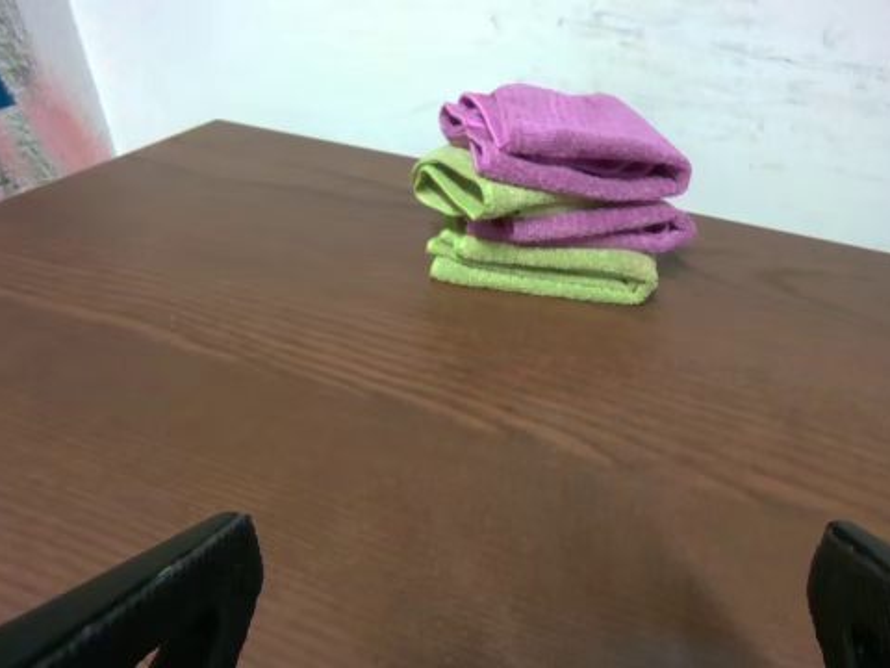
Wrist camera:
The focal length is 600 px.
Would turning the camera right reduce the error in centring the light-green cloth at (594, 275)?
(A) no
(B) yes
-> B
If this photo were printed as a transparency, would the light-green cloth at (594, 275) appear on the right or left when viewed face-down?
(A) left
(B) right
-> A
